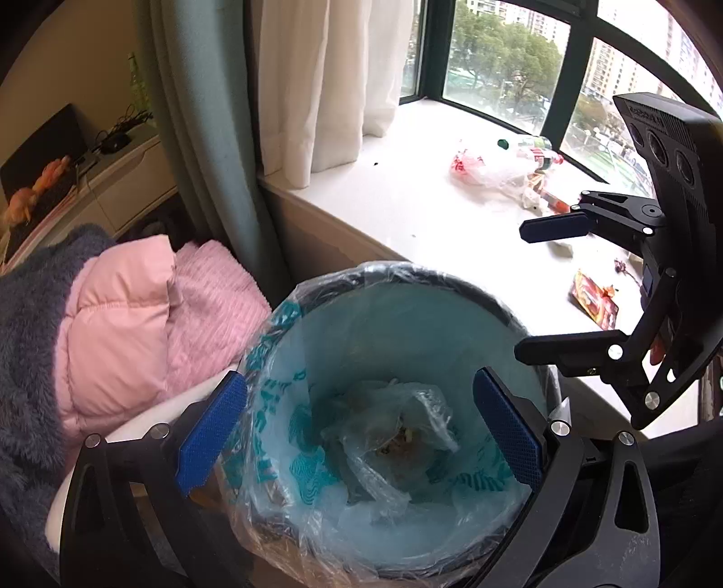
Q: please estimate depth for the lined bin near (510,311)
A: 8 inches
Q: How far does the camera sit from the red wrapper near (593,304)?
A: 13 inches
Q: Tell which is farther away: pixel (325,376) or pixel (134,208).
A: Pixel (134,208)
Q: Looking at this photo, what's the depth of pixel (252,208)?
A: 19 inches
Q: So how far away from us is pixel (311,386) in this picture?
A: 12 inches
